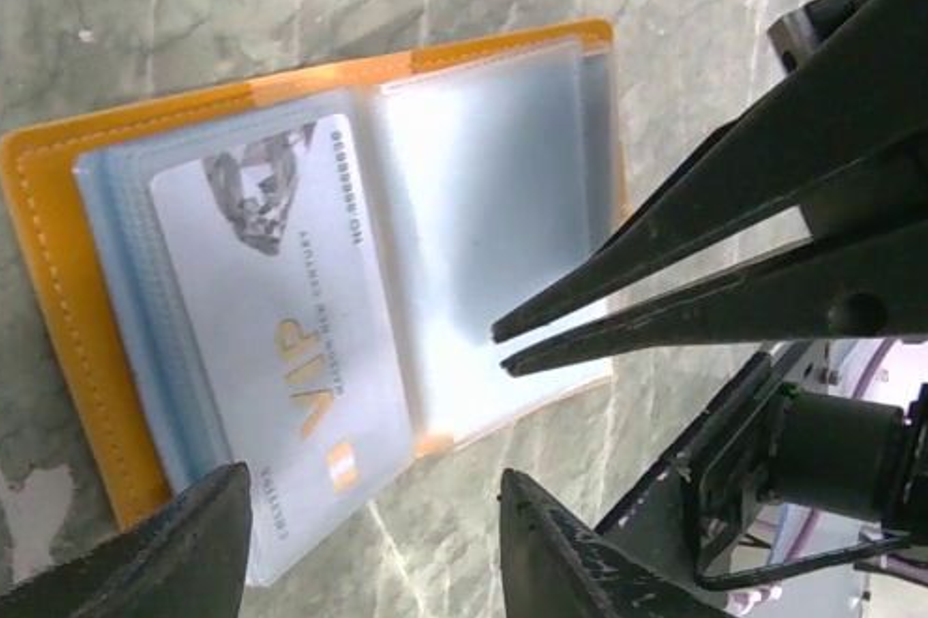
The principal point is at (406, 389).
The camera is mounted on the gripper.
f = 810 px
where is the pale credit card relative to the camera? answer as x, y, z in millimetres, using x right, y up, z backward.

(-29, 35, -159)

